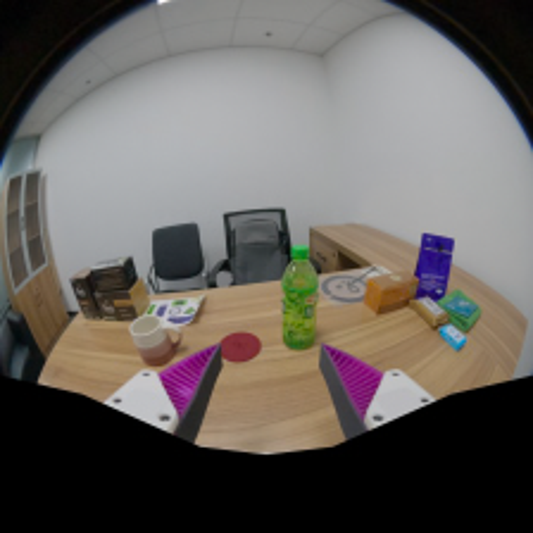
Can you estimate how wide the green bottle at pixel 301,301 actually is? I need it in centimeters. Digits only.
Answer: 5.8
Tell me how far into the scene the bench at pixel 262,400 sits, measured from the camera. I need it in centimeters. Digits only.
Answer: 27.9
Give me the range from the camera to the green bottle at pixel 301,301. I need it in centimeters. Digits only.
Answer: 34.7
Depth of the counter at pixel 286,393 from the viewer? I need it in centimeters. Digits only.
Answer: 29.1
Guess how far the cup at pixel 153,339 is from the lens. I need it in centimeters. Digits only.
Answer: 32.7
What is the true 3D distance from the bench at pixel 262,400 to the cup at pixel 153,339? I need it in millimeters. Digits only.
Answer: 225
